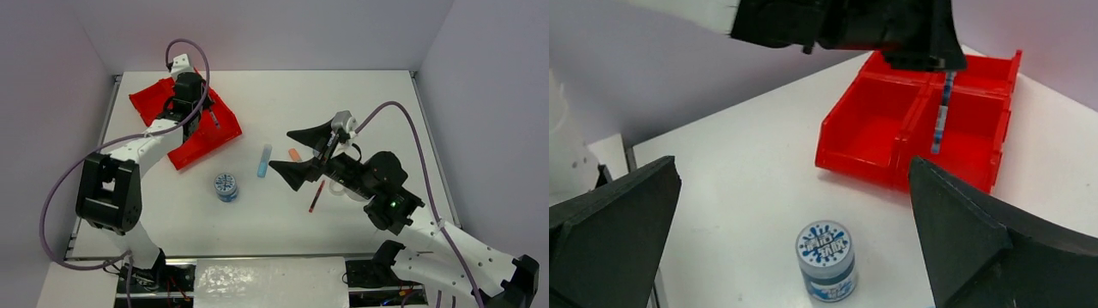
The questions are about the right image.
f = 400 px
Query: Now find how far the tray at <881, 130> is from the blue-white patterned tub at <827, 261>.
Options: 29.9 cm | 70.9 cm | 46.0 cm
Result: 29.9 cm
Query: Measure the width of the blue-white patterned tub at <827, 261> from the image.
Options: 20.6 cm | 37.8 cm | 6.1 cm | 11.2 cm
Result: 6.1 cm
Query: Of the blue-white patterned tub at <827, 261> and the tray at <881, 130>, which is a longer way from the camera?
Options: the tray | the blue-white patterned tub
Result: the tray
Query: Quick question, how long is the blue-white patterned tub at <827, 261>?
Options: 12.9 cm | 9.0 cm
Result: 9.0 cm
